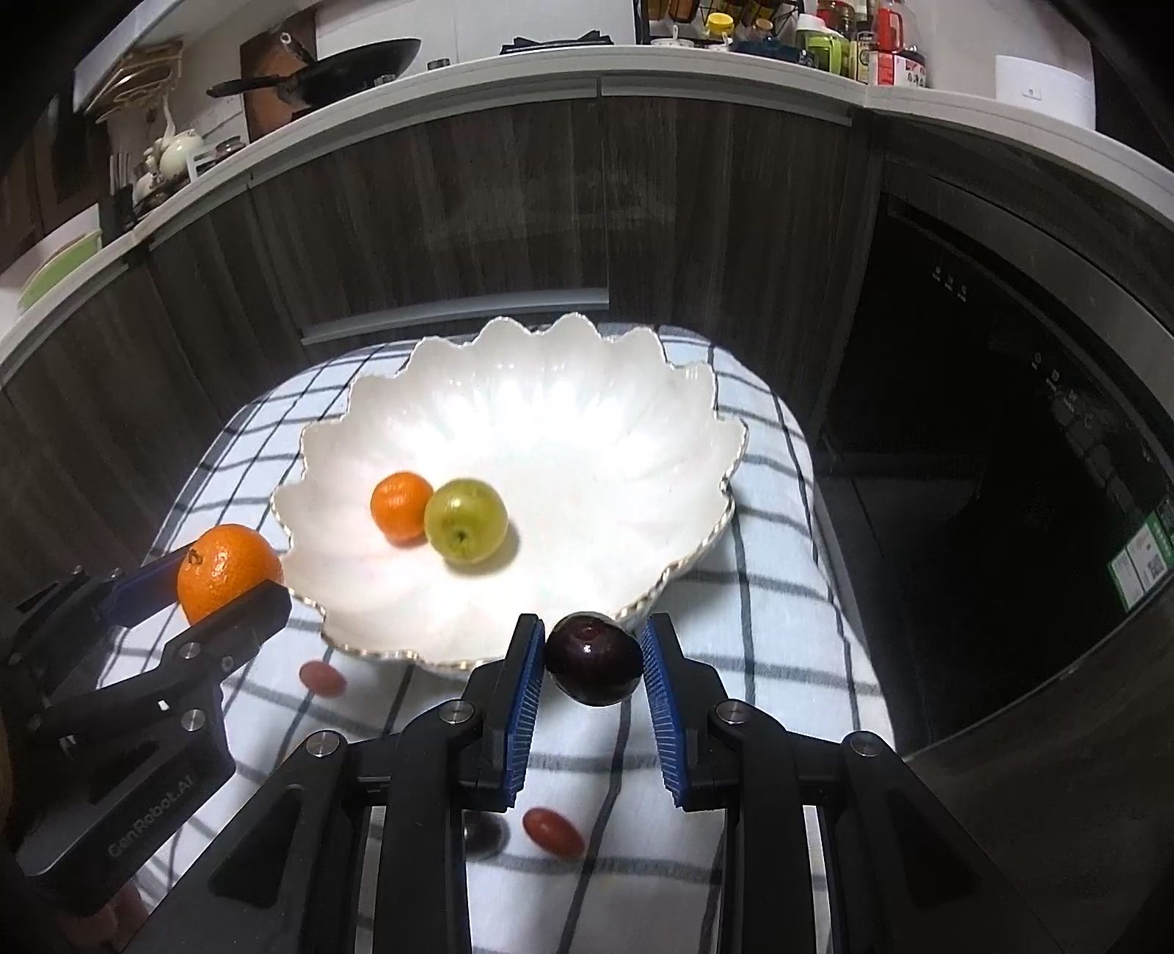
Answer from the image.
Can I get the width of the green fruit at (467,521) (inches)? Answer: 1.8 in
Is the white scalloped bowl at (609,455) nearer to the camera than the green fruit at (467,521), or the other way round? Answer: The green fruit
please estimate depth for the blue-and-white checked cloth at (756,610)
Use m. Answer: 0.229 m
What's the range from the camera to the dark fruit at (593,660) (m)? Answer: 0.108 m
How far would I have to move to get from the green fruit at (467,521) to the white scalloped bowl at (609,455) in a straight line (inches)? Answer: 4.7 in
